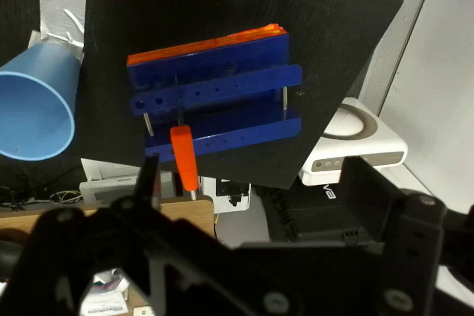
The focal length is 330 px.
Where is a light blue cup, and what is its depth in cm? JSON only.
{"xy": [19, 100], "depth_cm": 34.6}
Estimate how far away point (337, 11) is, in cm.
37.1
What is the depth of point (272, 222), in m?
1.462
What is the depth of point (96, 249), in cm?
11.1
